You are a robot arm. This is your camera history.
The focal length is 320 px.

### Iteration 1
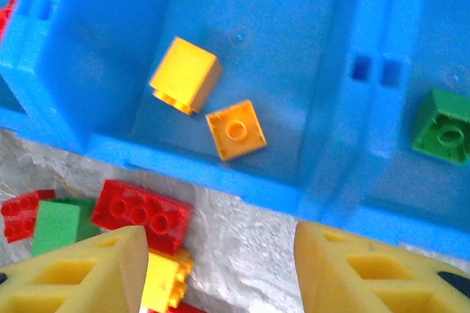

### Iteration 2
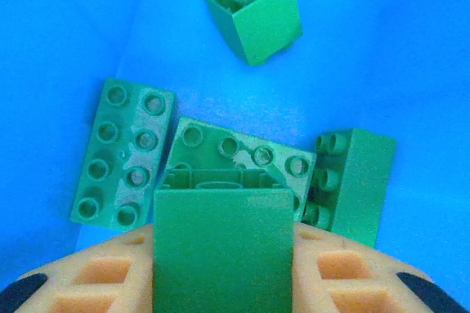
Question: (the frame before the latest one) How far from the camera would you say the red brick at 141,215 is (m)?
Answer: 0.222

